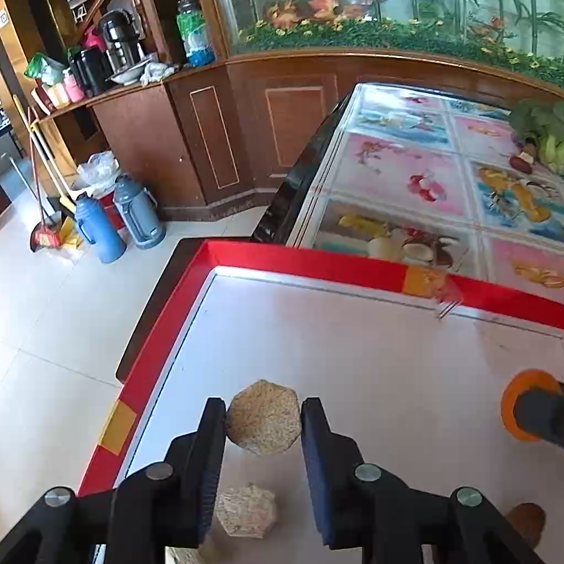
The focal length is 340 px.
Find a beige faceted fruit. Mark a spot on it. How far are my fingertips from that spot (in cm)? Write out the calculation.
Where the fingertips would meet: pixel (260, 412), depth: about 13.1 cm
Beige faceted fruit: pixel (263, 424), depth: about 11.7 cm
Forward = object depth - fingertip depth = 11.7 - 13.1 = -1.4 cm
Right of the fingertips: about 0.1 cm
Down from the fingertips: about 0.1 cm
Distance = sqrt(forward^2 + right^2 + down^2) = sqrt((-1.4)^2 + 0.1^2 + 0.1^2) = 1.4 cm
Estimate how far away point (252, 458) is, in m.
0.151
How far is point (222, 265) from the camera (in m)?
0.215
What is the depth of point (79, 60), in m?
0.910
